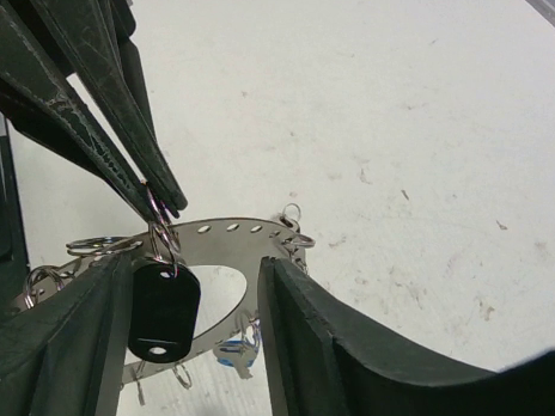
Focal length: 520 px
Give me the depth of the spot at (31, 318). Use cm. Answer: 9
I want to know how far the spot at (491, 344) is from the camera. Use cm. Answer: 44
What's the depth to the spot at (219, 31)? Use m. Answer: 0.61
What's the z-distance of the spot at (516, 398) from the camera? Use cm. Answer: 4
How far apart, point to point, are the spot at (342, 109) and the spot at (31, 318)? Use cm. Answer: 51
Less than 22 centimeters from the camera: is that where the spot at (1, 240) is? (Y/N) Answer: N.
